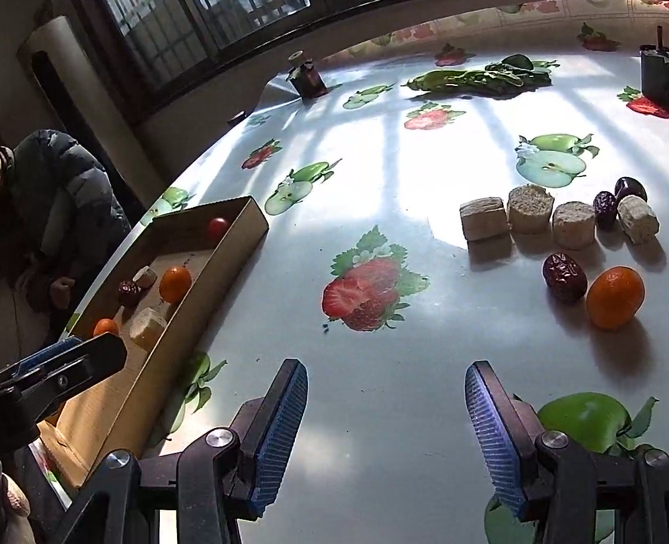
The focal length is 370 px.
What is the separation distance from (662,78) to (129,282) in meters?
0.64

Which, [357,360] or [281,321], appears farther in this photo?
[281,321]

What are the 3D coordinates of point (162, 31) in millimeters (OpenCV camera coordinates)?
(-991, -1289, 1505)

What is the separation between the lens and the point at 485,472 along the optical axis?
13.3 centimetres

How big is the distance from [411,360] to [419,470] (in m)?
0.06

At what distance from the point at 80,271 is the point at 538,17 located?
1327mm

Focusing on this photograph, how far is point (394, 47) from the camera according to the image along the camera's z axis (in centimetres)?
60.9

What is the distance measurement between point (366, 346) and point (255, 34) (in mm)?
1675

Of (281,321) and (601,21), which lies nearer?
(281,321)

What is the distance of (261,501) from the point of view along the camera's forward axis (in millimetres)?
70

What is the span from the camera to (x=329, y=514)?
0.15 metres

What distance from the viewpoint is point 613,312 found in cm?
13.4

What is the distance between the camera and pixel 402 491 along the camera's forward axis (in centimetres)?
14.4

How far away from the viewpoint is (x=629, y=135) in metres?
0.23

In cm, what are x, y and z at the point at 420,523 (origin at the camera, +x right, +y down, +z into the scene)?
(3.4, 11.2, 12.9)

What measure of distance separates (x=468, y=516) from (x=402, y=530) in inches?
1.18

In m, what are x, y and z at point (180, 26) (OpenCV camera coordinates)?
(-0.855, -1.263, 1.466)

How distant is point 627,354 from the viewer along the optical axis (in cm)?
13.3

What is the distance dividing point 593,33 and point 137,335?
0.76 metres

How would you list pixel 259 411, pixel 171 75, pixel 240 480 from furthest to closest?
pixel 171 75, pixel 259 411, pixel 240 480

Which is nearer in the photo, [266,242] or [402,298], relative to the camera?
[402,298]

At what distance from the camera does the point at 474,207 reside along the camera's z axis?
21.6 centimetres

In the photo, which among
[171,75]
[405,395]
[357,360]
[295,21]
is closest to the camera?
[405,395]
